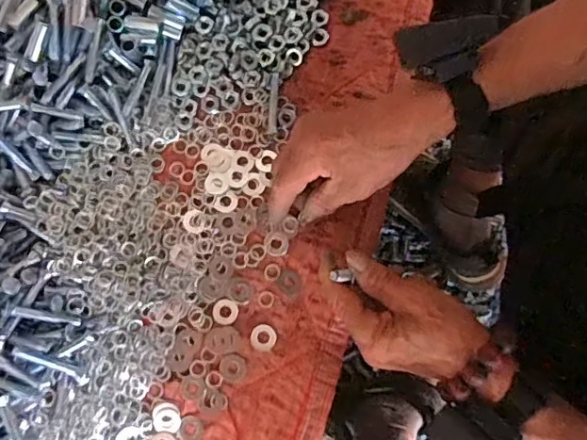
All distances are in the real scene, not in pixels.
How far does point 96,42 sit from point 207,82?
100mm

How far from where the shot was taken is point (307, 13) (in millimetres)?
507

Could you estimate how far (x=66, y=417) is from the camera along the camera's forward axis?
1.450 feet

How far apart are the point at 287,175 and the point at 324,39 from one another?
156mm

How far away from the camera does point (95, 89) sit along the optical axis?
0.476 metres

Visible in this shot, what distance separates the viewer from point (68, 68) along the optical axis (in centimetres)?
47.2

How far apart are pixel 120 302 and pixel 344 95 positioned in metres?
0.262

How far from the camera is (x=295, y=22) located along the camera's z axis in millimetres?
504

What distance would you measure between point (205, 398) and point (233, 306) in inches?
2.97

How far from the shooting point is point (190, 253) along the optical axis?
48.1 centimetres

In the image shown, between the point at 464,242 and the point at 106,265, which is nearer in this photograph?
the point at 106,265

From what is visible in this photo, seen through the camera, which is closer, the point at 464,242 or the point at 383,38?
the point at 383,38

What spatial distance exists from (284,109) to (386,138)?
124mm

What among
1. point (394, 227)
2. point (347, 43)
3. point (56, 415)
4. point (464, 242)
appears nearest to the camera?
point (56, 415)

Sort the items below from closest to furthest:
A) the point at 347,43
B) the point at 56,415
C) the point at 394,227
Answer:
the point at 56,415 → the point at 347,43 → the point at 394,227

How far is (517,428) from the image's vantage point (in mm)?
384

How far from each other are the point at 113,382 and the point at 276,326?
13.7 cm

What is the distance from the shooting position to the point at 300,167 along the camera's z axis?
422mm

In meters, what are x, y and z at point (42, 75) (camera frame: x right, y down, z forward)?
(-0.206, -0.119, 0.455)

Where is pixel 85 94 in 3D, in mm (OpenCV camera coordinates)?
(-177, -106, 470)

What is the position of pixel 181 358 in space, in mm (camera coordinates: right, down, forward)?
(-92, 113, 468)

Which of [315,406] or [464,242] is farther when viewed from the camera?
[464,242]

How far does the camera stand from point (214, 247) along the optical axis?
1.587ft
